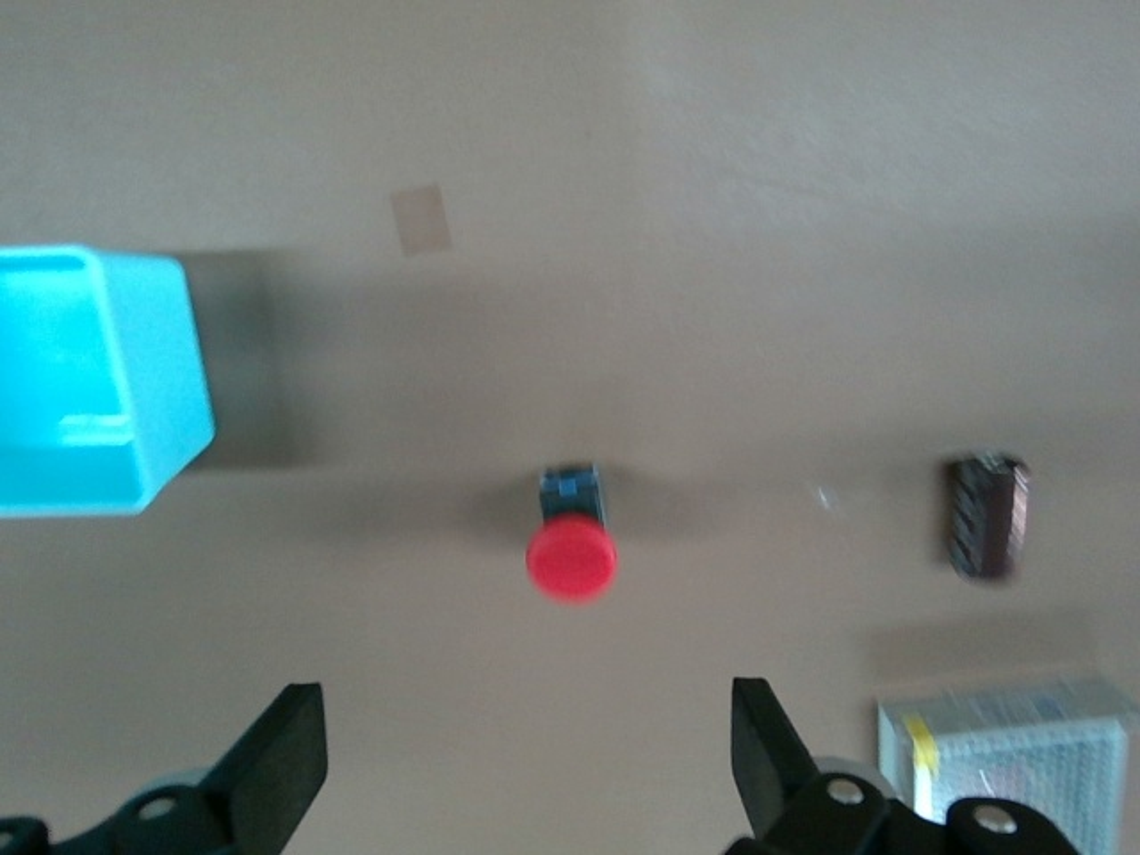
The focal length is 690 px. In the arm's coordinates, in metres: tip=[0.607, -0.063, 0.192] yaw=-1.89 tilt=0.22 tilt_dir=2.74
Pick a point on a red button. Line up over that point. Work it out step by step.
Red button: at (572, 553)
Spot straight below the gripper: (560, 439)
Gap right in the picture: about 0.007 m
Gap up in the picture: about -0.027 m
Picture right, in the arm's axes = (cos(yaw), sin(yaw)) = (cos(-1.89), sin(-1.89)) = (-0.314, -0.949)
Picture up, in the arm's axes = (-sin(yaw), cos(yaw)) = (0.949, -0.314)
Move = gap right * picture right + gap up * picture up = 0.007 * (-0.314, -0.949) + (-0.027) * (0.949, -0.314) = (-0.028, 0.002) m
Target = tip + move = (0.607, -0.063) + (-0.028, 0.002) = (0.579, -0.061) m
Length of the move = sqrt((-0.028)^2 + 0.002^2) = 0.028 m
Lined up before the move (within 0.02 m)? 0.028 >= 0.02, so no
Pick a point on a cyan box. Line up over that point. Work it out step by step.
Cyan box: at (104, 399)
Spot straight below the gripper: (560, 439)
Gap right in the picture: about -0.229 m
Gap up in the picture: about 0.027 m
Picture right, in the arm's axes = (cos(yaw), sin(yaw)) = (cos(-1.89), sin(-1.89)) = (-0.314, -0.949)
Picture up, in the arm's axes = (-sin(yaw), cos(yaw)) = (0.949, -0.314)
Move = gap right * picture right + gap up * picture up = -0.229 * (-0.314, -0.949) + 0.027 * (0.949, -0.314) = (0.098, 0.209) m
Target = tip + move = (0.607, -0.063) + (0.098, 0.209) = (0.705, 0.146) m
Length of the move = sqrt(0.098^2 + 0.209^2) = 0.231 m
Lined up before the move (within 0.02 m)? 0.231 >= 0.02, so no
